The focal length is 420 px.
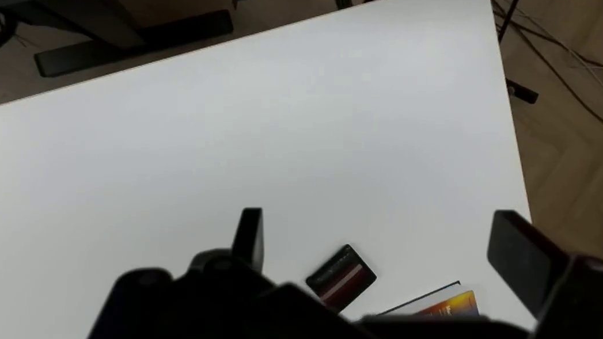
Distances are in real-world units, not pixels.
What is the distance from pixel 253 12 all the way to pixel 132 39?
18.95 inches

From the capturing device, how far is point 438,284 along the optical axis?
842mm

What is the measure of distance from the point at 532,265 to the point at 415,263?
726 mm

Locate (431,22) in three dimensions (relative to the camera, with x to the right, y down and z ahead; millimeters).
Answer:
(230, -260, 751)

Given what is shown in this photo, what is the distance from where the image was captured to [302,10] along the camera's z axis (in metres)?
1.54

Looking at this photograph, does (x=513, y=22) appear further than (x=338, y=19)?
Yes

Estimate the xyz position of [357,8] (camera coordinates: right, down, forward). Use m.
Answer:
(0.096, -0.273, 0.721)

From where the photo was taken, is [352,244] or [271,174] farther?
[352,244]

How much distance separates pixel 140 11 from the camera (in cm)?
143.3

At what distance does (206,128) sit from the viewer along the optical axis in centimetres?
70.2

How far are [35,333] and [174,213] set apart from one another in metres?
0.30

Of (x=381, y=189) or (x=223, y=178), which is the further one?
(x=381, y=189)

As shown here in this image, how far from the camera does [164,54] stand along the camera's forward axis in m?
1.48

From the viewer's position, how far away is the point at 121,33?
108.7 cm

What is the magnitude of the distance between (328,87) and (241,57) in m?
0.16

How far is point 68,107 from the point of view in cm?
65.5

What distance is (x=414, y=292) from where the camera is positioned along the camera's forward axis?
2.738 ft
